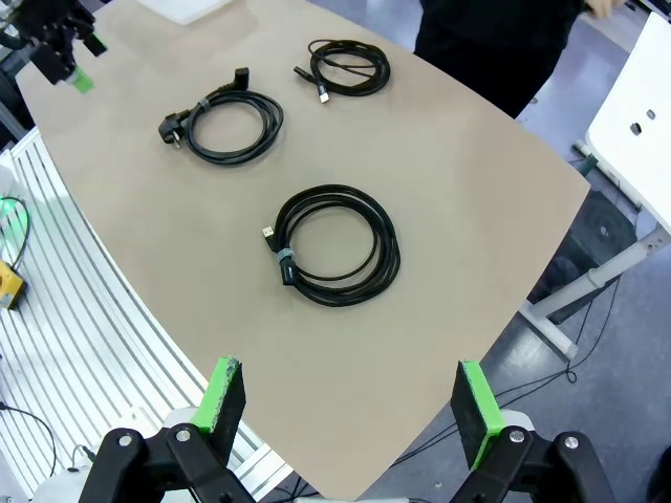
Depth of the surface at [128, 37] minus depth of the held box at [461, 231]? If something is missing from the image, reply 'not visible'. not visible
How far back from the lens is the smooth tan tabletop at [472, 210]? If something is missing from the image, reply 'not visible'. Approx. 49.4 cm.
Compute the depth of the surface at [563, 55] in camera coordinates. Approx. 193.2 cm.
